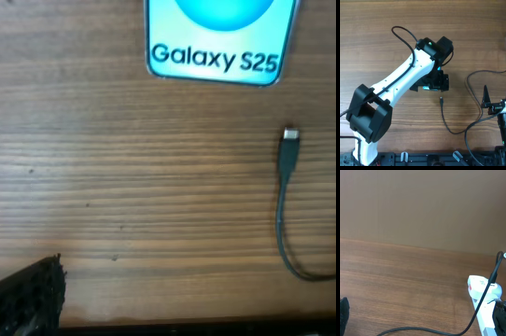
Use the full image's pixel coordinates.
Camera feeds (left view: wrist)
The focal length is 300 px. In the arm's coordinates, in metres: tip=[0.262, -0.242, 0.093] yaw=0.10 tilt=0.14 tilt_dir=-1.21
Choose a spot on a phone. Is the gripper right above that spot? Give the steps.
Phone: pixel (219, 42)
Spot straight below the gripper: (203, 127)
Gap right in the picture ≈ 0.007 m
Gap up in the picture ≈ 0.052 m
Picture right, in the arm's axes = (cos(yaw), sin(yaw)) = (cos(0.10), sin(0.10)) = (0.995, 0.100)
Picture up, in the arm's axes = (-sin(yaw), cos(yaw)) = (-0.100, 0.995)
Move = gap right * picture right + gap up * picture up = 0.007 * (0.995, 0.100) + 0.052 * (-0.100, 0.995) = (0.002, 0.052) m
New position = tip + move = (0.262, -0.242) + (0.002, 0.052) = (0.264, -0.190) m
Length of the move = sqrt(0.002^2 + 0.052^2) = 0.052 m
Lined up (within 0.02 m)? 0.052 >= 0.02, so no
